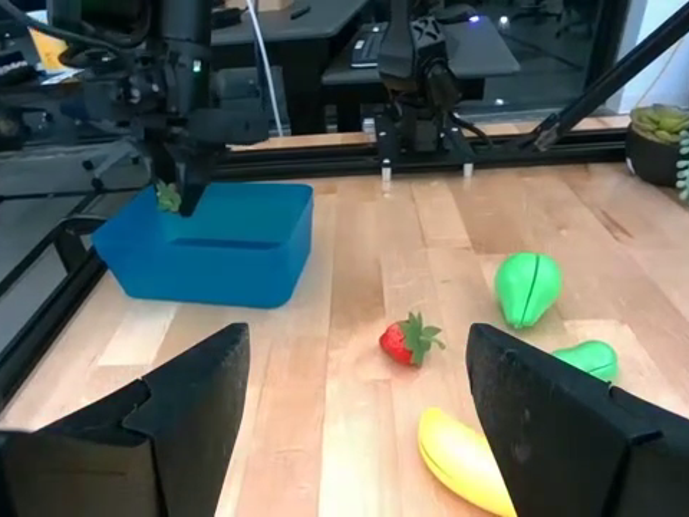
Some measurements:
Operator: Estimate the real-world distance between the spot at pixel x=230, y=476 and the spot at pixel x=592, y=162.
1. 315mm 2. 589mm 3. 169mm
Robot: 2
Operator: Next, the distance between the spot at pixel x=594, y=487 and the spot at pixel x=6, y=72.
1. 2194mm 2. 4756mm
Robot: 1
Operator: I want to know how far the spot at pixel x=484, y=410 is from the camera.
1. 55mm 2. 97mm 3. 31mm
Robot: 2
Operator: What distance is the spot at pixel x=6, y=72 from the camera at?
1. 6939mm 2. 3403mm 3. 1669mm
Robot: 3
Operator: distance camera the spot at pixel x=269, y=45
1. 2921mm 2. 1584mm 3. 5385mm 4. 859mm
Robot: 4
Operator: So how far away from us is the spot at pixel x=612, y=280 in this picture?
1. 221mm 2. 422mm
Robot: 2
